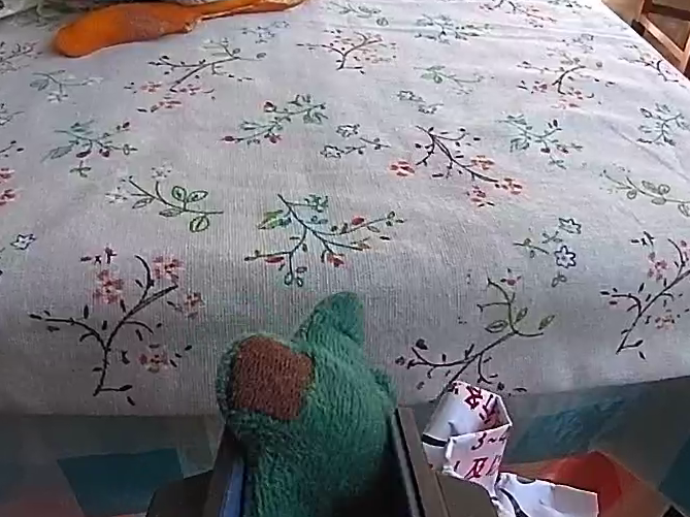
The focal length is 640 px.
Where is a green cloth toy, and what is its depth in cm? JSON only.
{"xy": [306, 407], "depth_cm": 10.7}
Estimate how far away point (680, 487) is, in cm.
28.8
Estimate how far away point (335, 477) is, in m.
0.104
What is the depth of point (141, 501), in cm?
29.1
